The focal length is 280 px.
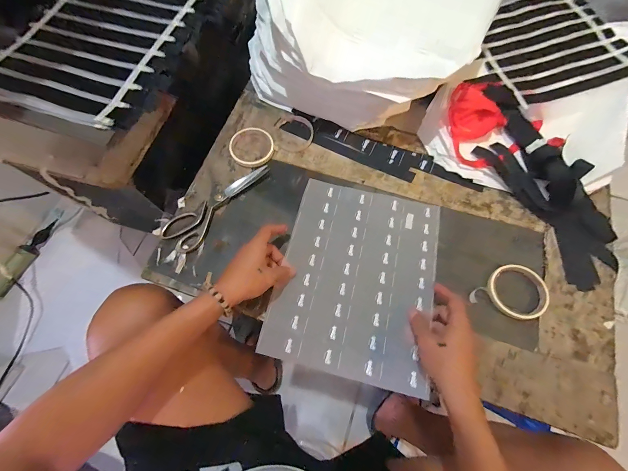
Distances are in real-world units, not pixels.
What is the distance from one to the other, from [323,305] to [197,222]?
0.899 feet

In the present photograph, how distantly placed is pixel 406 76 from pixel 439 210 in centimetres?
24.1

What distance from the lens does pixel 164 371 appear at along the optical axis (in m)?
0.35

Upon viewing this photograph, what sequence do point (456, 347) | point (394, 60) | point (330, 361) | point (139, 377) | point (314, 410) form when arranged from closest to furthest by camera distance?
1. point (139, 377)
2. point (456, 347)
3. point (330, 361)
4. point (394, 60)
5. point (314, 410)

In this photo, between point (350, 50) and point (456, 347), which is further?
point (350, 50)

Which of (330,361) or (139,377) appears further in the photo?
(330,361)

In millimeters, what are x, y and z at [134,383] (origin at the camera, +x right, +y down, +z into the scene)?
(-208, 172, 325)

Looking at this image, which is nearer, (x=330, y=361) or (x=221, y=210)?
(x=330, y=361)

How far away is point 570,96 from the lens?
55.5 cm

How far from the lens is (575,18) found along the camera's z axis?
24.19 inches

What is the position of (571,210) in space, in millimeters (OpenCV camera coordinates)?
(453, -44, 493)

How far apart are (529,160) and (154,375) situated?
707 mm

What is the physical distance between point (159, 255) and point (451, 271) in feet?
1.67

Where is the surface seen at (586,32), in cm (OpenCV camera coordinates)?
(58.7, -43.7, 60.2)

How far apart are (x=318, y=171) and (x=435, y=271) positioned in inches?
11.30

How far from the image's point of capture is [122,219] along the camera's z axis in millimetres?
901

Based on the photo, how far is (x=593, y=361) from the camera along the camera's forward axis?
419 millimetres

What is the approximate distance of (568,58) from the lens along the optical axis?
0.59m

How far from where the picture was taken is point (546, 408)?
0.40m

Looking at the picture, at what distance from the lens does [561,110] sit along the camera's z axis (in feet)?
1.79

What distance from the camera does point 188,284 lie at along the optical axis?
476mm

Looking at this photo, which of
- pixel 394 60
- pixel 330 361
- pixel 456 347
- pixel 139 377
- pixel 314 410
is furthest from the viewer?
pixel 314 410

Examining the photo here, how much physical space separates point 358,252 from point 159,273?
0.35m
